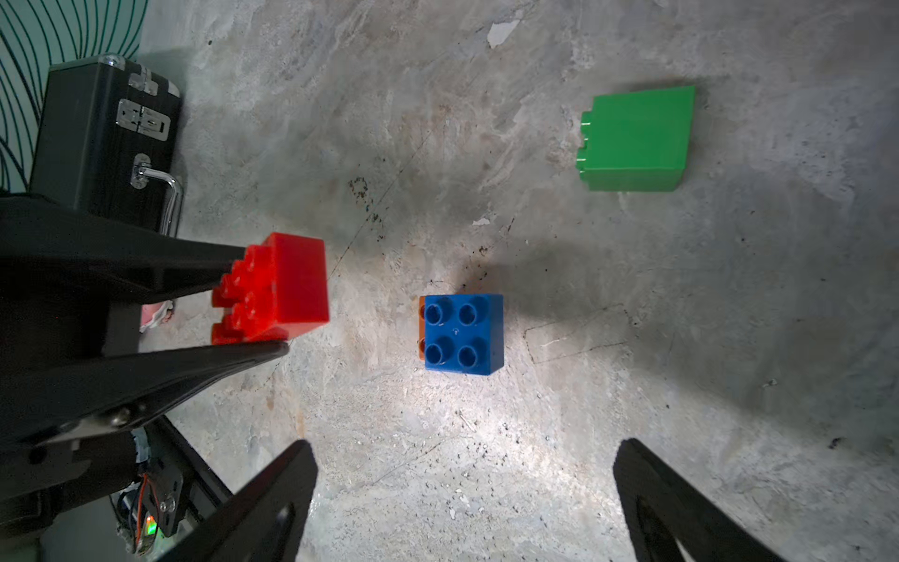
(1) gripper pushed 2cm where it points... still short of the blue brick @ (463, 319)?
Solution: Yes.
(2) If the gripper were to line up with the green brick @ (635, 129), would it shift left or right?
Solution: Right.
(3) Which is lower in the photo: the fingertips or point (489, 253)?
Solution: The fingertips.
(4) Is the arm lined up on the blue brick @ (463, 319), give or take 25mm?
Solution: Yes.
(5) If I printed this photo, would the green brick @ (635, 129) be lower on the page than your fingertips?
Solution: No.
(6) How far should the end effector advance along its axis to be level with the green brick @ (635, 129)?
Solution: About 88mm.
